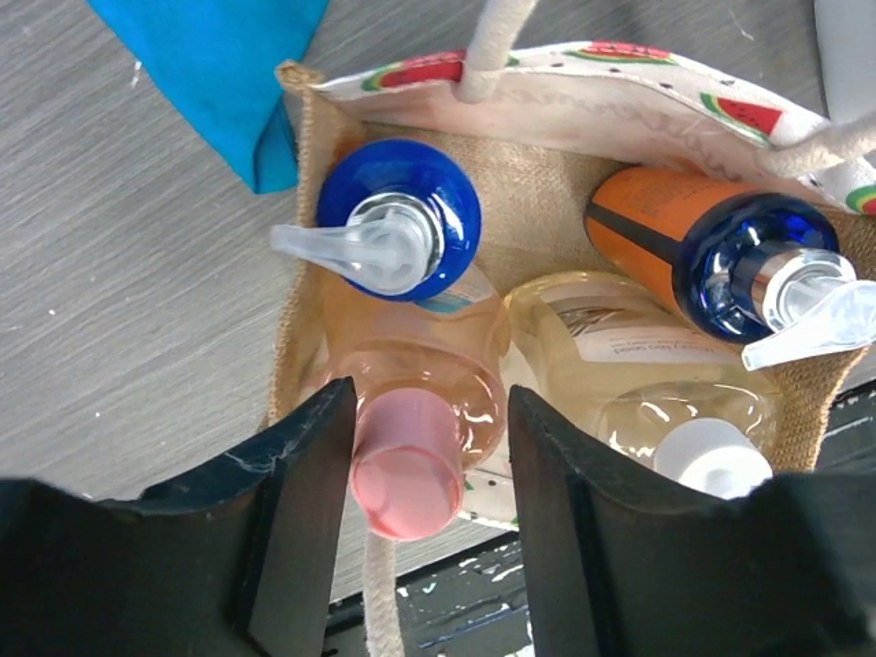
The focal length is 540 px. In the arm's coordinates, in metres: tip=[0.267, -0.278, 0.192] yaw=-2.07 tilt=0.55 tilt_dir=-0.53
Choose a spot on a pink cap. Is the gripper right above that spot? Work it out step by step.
Pink cap: at (407, 482)
Spot straight below the gripper: (430, 371)
Gap right in the image ≈ -0.006 m
Gap up in the image ≈ -0.015 m
Image right, in the arm's axes = (cos(yaw), sin(yaw)) = (cos(-2.07), sin(-2.07)) = (-0.479, -0.878)
Image up, in the arm's axes = (-sin(yaw), cos(yaw)) = (0.878, -0.479)
Move = gap right × image right + gap up × image up = -0.006 × (-0.479, -0.878) + (-0.015) × (0.878, -0.479) = (-0.010, 0.012) m
New position = tip + move = (0.267, -0.278) + (-0.010, 0.012) = (0.257, -0.266) m
Distance to move = √((-0.010)² + 0.012²) = 0.016 m
Lined up (within 0.02 m)? 0.016 < 0.02, so yes
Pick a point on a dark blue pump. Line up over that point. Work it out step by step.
Dark blue pump: at (671, 233)
Spot straight below the gripper: (430, 371)
Gap right in the image ≈ 0.092 m
Gap up in the image ≈ 0.034 m
Image right, in the arm's axes = (cos(yaw), sin(yaw)) = (cos(-2.07), sin(-2.07)) = (-0.479, -0.878)
Image up, in the arm's axes = (-sin(yaw), cos(yaw)) = (0.878, -0.479)
Move = gap right × image right + gap up × image up = 0.092 × (-0.479, -0.878) + 0.034 × (0.878, -0.479) = (-0.014, -0.097) m
New position = tip + move = (0.267, -0.278) + (-0.014, -0.097) = (0.253, -0.375) m
Distance to move = √((-0.014)² + (-0.097)²) = 0.098 m
Lined up to begin with (within 0.02 m)? 0.098 ≥ 0.02, so no
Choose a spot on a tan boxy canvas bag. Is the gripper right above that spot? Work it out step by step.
Tan boxy canvas bag: at (292, 342)
Spot straight below the gripper: (430, 371)
Gap right in the image ≈ -0.047 m
Gap up in the image ≈ 0.002 m
Image right, in the arm's axes = (cos(yaw), sin(yaw)) = (cos(-2.07), sin(-2.07)) = (-0.479, -0.878)
Image up, in the arm's axes = (-sin(yaw), cos(yaw)) = (0.878, -0.479)
Move = gap right × image right + gap up × image up = -0.047 × (-0.479, -0.878) + 0.002 × (0.878, -0.479) = (0.024, 0.040) m
New position = tip + move = (0.267, -0.278) + (0.024, 0.040) = (0.291, -0.238) m
Distance to move = √(0.024² + 0.040²) = 0.047 m
Lined up (within 0.02 m)? 0.047 ≥ 0.02, so no
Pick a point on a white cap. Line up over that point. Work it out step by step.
White cap: at (713, 460)
Spot straight below the gripper: (430, 371)
Gap right in the image ≈ 0.086 m
Gap up in the image ≈ -0.024 m
Image right, in the arm's axes = (cos(yaw), sin(yaw)) = (cos(-2.07), sin(-2.07)) = (-0.479, -0.878)
Image up, in the arm's axes = (-sin(yaw), cos(yaw)) = (0.878, -0.479)
Move = gap right × image right + gap up × image up = 0.086 × (-0.479, -0.878) + (-0.024) × (0.878, -0.479) = (-0.062, -0.064) m
New position = tip + move = (0.267, -0.278) + (-0.062, -0.064) = (0.205, -0.342) m
Distance to move = √((-0.062)² + (-0.064)²) = 0.089 m
Lined up to begin with (within 0.02 m)? 0.089 ≥ 0.02, so no
